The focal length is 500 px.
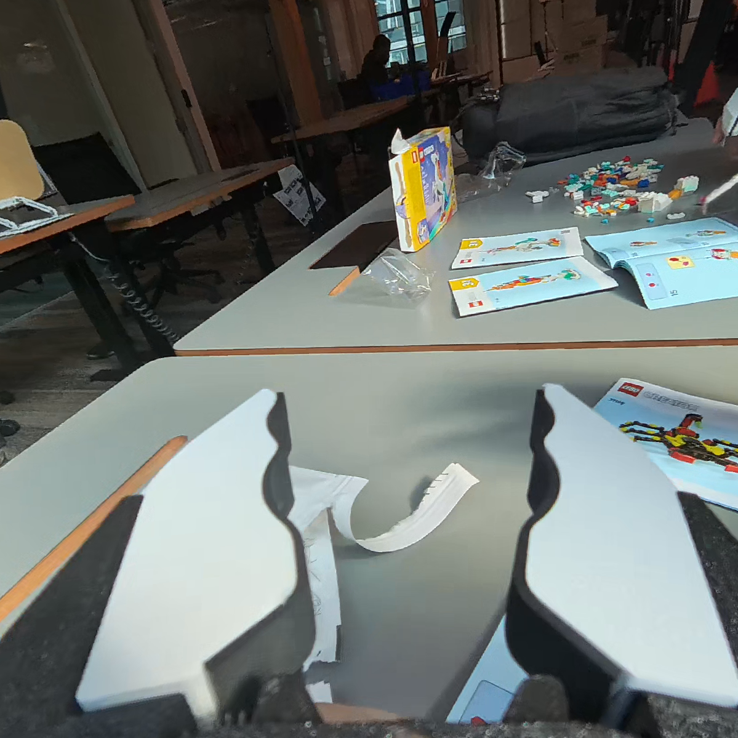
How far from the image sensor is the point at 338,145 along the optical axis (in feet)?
15.321

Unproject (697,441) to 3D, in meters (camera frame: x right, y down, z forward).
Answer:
(0.219, 0.049, 0.305)

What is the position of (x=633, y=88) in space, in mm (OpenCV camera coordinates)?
(588, -603, 1110)

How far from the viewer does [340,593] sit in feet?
0.884

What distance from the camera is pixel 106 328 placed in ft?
7.792

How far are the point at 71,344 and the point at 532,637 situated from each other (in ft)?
11.803

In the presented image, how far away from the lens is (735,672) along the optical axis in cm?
5.3

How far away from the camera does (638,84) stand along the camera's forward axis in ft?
3.640

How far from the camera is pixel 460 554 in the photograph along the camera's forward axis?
27.2 centimetres

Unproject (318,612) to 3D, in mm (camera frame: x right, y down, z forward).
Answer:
(-25, 126, 245)

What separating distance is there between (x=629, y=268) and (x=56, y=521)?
57.7 cm

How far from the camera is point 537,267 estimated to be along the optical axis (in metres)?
0.630

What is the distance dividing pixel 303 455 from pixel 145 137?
563.2 cm

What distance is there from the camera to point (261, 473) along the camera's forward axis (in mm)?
94

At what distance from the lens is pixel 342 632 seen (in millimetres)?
247
